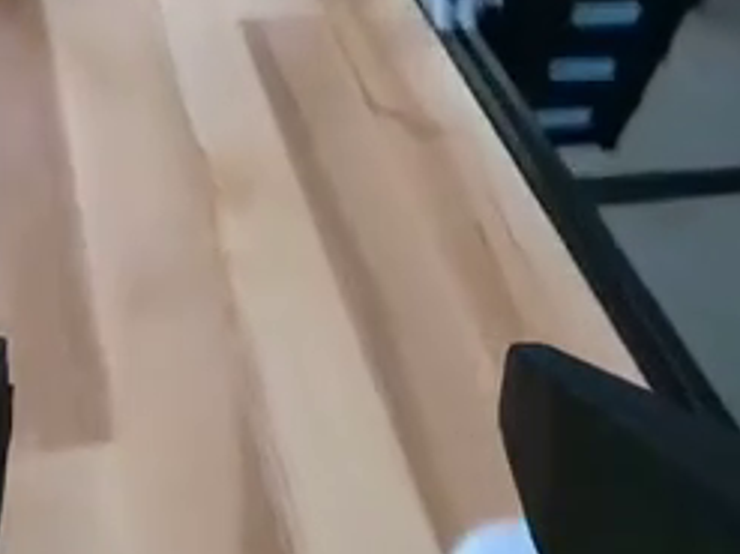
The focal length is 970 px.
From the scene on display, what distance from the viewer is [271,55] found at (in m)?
0.437

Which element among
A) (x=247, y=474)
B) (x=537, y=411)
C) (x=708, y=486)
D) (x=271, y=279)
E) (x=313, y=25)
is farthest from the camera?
(x=313, y=25)

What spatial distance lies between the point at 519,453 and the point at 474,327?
249 millimetres

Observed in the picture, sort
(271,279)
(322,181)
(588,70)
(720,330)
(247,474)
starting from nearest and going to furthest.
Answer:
(247,474) < (271,279) < (322,181) < (588,70) < (720,330)

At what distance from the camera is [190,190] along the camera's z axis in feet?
1.215

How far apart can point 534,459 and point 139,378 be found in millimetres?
225

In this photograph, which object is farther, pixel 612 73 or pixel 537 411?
pixel 612 73

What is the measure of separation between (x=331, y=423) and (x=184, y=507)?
0.056 metres

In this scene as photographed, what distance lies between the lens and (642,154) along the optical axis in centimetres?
187.4

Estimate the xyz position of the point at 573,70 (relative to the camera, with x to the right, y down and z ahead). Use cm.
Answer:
(12.8, -13.5, 65.6)

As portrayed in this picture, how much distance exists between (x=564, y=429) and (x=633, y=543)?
0.013m

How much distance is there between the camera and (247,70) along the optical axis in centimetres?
42.7

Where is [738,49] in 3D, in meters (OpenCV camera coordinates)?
(0.757, -0.482, 2.178)

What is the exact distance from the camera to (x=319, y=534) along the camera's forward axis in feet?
0.954

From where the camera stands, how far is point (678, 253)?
1.717 m

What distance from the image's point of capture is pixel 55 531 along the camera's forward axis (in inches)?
10.67

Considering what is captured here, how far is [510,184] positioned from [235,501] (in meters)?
0.186

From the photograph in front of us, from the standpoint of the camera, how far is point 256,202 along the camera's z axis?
374mm

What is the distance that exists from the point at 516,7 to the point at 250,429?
385mm

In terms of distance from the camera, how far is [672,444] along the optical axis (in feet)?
0.283

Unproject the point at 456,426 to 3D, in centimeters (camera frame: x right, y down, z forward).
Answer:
(2.6, 4.8, 32.7)

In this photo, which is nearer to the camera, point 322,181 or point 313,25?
point 322,181
